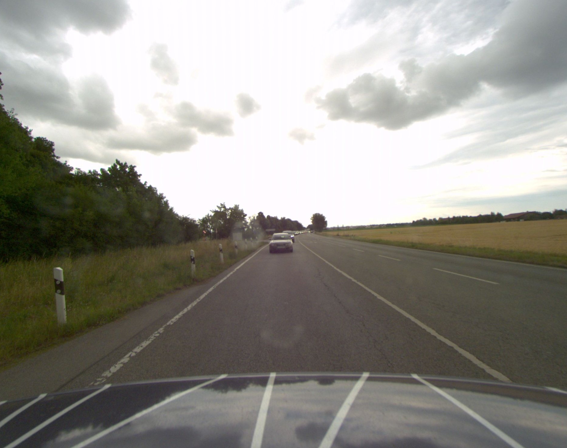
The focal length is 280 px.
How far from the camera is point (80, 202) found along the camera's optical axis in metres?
17.8

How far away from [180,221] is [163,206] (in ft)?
18.6

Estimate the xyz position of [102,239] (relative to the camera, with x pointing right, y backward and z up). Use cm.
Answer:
(-1283, -1891, -113)

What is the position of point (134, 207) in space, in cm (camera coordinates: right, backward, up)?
(-1404, -2554, 148)

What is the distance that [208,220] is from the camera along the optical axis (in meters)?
71.9

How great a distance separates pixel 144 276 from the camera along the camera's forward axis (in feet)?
32.7

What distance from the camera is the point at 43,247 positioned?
15.9 m

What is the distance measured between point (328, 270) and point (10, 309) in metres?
9.68

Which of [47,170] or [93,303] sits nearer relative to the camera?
[93,303]

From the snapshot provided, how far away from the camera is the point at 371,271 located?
10.6 meters

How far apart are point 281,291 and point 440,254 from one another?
1288 centimetres

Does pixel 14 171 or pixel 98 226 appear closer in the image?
pixel 14 171

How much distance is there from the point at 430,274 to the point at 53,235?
19749 mm

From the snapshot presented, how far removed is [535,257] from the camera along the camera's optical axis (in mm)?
12900

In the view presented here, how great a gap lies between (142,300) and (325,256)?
1230 cm

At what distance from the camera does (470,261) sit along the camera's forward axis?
1344cm

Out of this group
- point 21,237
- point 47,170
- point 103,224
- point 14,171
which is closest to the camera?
point 14,171

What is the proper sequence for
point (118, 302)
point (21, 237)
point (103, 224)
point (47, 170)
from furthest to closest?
point (47, 170) → point (103, 224) → point (21, 237) → point (118, 302)

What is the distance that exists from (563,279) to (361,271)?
585 cm

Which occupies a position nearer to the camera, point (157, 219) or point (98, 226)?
point (98, 226)

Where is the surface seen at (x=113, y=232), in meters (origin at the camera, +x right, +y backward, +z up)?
(-12.51, -19.79, -0.65)

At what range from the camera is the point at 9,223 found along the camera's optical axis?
14.1m

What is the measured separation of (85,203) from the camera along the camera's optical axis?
17953 mm
